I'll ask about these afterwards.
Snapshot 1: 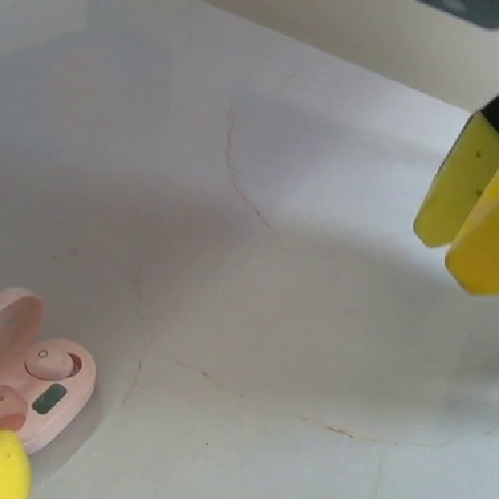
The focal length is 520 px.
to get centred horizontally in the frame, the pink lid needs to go right.
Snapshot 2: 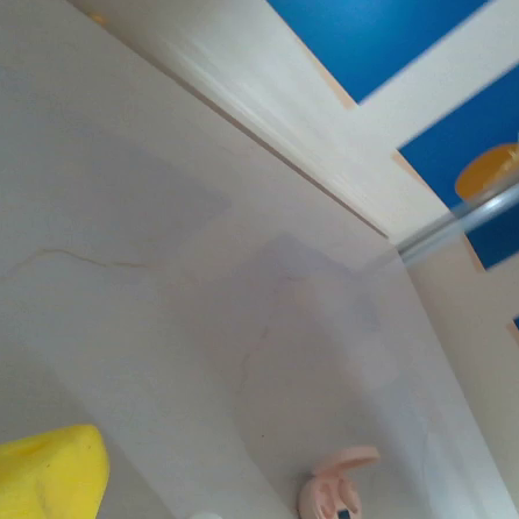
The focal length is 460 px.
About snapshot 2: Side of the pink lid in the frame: right.
